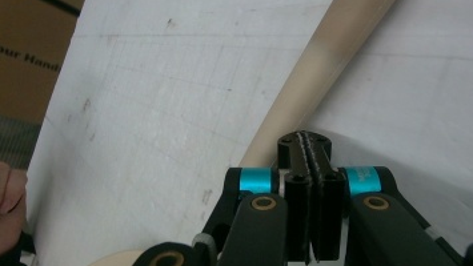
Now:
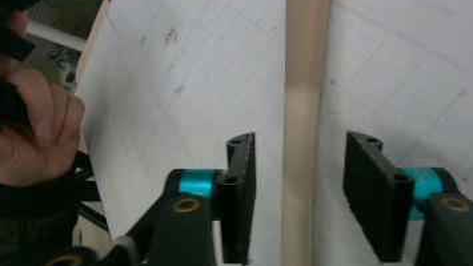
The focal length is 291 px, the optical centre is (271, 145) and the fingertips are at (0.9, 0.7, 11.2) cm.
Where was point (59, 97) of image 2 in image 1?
out of view
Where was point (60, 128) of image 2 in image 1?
[1, 199]
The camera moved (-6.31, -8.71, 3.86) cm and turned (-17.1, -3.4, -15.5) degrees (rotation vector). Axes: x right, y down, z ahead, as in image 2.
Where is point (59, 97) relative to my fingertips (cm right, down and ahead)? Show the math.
Match in image 1: out of view, so can't triangulate
Estimated depth ~ 25.2 cm
Right of the camera ~ -18.6 cm
Down from the camera ~ -4.2 cm
Offset = (right, down, depth) - fingertips = (-18.6, -4.2, 25.2) - (0.9, 0.7, 11.2) = (-19.5, -4.9, 14.0) cm
Would closing now pinch that exact spot? no
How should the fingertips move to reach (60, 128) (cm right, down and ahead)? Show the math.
Match in image 1: (1, 199)
Lens distortion: small
Without the rotation = (1, 199) rotated by (17.1, 3.4, 15.5) degrees = (32, 42)
Disparity in y = 42 - 128 = -86 px
Pixels from centre = 42 - 145 = -103 px
Depth = (focal length * move down - pixels from centre * move ahead) / disparity = (291 * (-8.71) - (-103) * 3.86) / (-86) = (-2534.61 - (-397.58)) / (-86) = -2137.03 / (-86) = 24.8 cm
Right of the camera ~ -18.2 cm
Down from the camera ~ -1.5 cm
Offset = (right, down, depth) - fingertips = (-18.2, -1.5, 24.8) - (0.9, 0.7, 11.2) = (-19.1, -2.2, 13.6) cm
Would closing now pinch that exact spot? no
